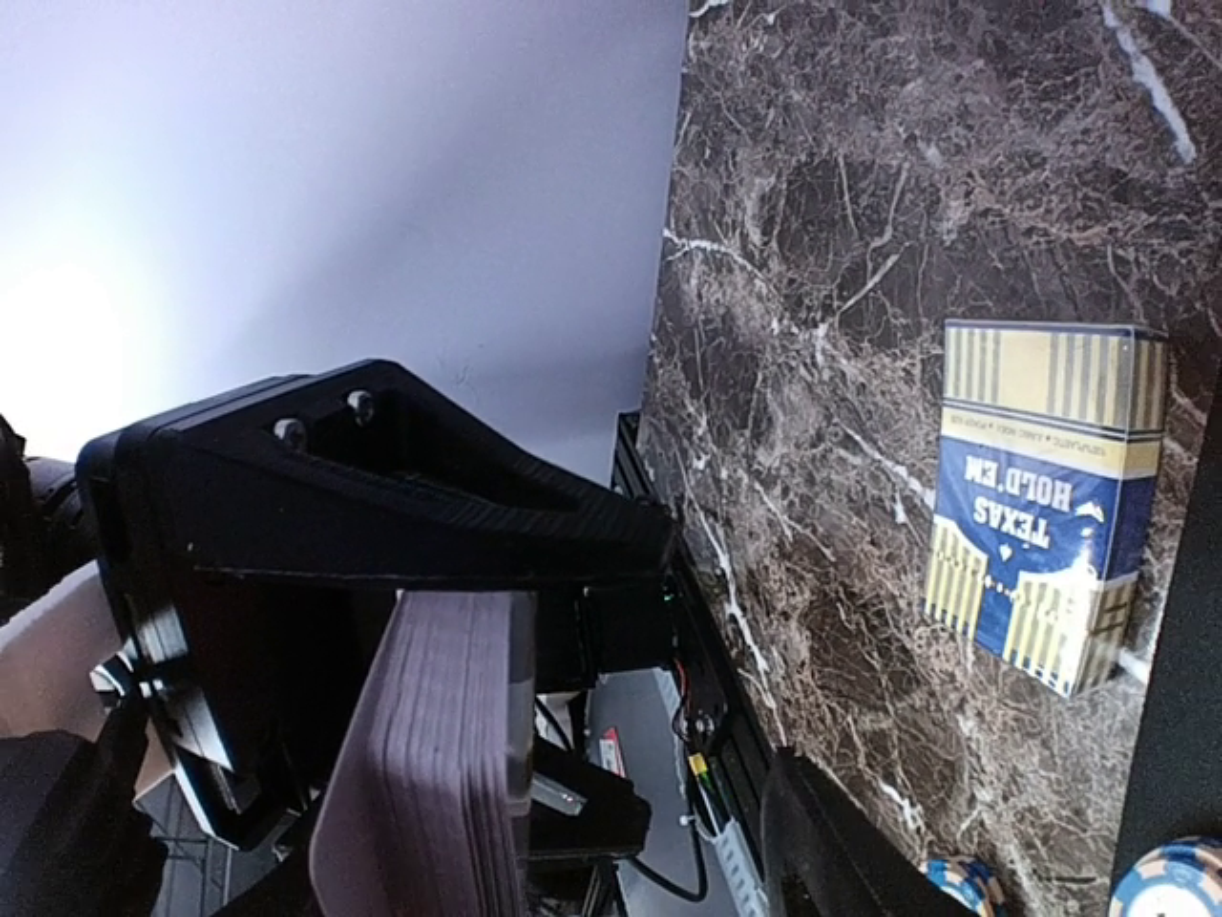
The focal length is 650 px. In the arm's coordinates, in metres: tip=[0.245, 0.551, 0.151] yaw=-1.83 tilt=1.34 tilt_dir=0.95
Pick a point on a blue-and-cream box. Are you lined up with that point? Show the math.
Blue-and-cream box: pixel (1051, 405)
Where the gripper would land, going straight down: (595, 791)
Gap right in the picture: about -0.018 m, after correcting for the viewing angle (in raw pixels, the point is right of the landing spot)
Gap up in the picture: about 0.059 m
Picture right, in the arm's axes = (cos(yaw), sin(yaw)) = (cos(-1.83), sin(-1.83)) = (-0.256, -0.967)
Picture up, in the arm's axes = (-sin(yaw), cos(yaw)) = (0.967, -0.256)
Move = gap right * picture right + gap up * picture up = -0.018 * (-0.256, -0.967) + 0.059 * (0.967, -0.256) = (0.062, 0.002) m
New position = tip + move = (0.245, 0.551) + (0.062, 0.002) = (0.307, 0.553) m
Length of the move = sqrt(0.062^2 + 0.002^2) = 0.062 m
Lined up (within 0.02 m)? 0.062 >= 0.02, so no
